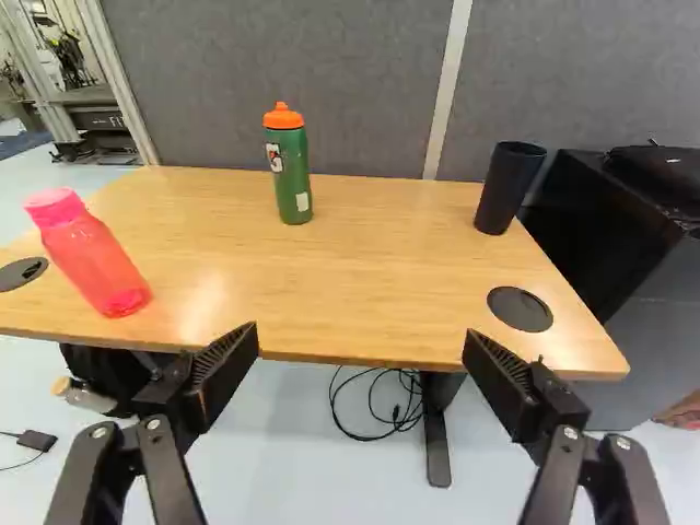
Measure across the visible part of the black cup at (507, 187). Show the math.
True size ~ 7.9 cm
Edges: (487, 177), (524, 196)
Size in the image = sqrt((524 - 487)**2 + (196 - 177)**2) = 42 px
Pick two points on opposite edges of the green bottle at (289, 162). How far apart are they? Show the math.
True size ~ 6.9 cm
Edges: (270, 164), (307, 161)
Size in the image = sqrt((307 - 270)**2 + (164 - 161)**2) = 37 px
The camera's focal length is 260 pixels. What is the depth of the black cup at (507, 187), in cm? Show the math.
Depth = focal length * true size / size in the image = 260 * 7.9 / 42 = 48.9 cm
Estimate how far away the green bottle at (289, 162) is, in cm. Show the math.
Depth = focal length * true size / size in the image = 260 * 6.9 / 37 = 48.5 cm
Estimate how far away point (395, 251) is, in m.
0.51
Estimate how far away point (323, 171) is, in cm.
82.2
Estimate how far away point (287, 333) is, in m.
0.36
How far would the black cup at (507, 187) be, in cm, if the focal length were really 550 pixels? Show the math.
Depth = focal length * true size / size in the image = 550 * 7.9 / 42 = 103.5 cm
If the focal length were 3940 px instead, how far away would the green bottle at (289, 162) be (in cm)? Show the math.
Depth = focal length * true size / size in the image = 3940 * 6.9 / 37 = 734.8 cm
